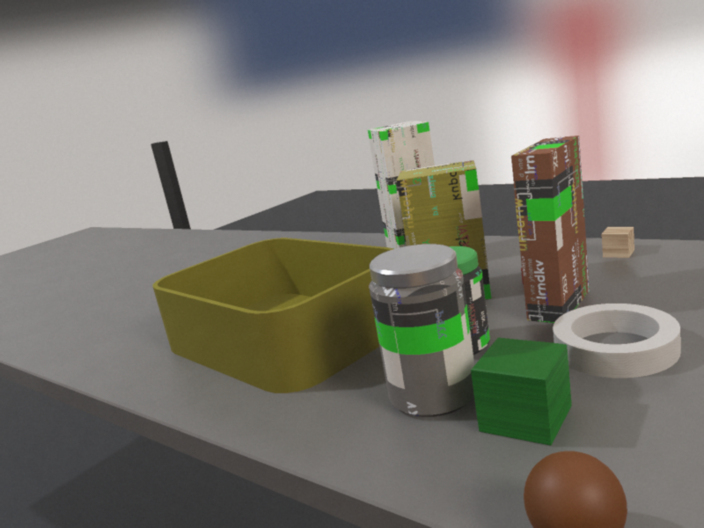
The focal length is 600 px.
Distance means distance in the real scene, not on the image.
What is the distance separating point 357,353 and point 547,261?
221 millimetres

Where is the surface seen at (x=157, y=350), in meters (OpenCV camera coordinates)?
(-0.249, 0.111, 0.770)

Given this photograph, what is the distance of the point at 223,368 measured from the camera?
66.3 centimetres

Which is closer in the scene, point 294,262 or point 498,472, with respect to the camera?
point 498,472

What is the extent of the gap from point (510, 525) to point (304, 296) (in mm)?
525

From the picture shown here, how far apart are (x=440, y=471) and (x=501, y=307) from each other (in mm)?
305

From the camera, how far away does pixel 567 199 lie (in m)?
0.630

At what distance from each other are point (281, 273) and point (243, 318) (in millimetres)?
286

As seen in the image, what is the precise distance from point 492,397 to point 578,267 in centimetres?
27.3

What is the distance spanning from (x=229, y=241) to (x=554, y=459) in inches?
41.08

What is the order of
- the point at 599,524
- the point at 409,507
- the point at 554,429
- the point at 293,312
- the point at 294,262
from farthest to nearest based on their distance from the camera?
the point at 294,262, the point at 293,312, the point at 554,429, the point at 409,507, the point at 599,524

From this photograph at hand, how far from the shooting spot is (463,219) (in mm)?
710

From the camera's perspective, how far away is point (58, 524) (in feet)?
5.983

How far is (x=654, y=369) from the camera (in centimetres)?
51.5

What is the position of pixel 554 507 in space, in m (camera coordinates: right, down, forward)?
(0.112, 0.134, 0.330)

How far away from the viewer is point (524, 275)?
0.644 m

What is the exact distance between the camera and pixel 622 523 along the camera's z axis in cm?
33.0

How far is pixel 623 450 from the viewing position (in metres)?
0.429

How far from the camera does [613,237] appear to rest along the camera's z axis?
790 millimetres

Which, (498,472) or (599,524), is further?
(498,472)

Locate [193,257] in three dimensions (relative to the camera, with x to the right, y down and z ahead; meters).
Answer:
(-0.324, -0.013, 1.223)

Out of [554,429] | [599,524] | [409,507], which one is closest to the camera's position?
[599,524]
